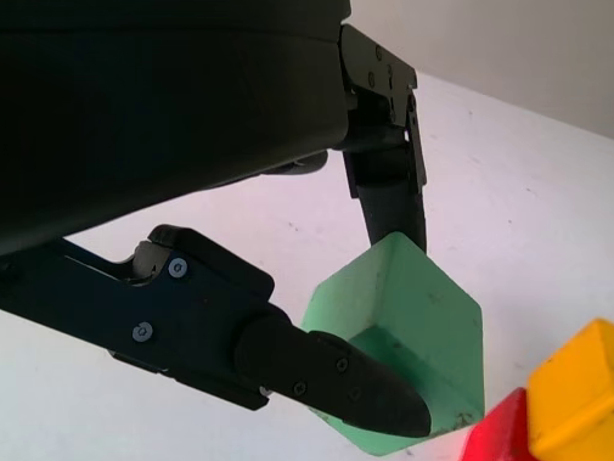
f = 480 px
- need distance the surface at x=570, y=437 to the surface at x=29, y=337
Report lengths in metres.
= 0.23
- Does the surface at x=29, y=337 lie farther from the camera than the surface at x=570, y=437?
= yes
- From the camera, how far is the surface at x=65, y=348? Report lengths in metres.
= 0.21
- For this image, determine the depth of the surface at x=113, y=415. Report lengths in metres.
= 0.20
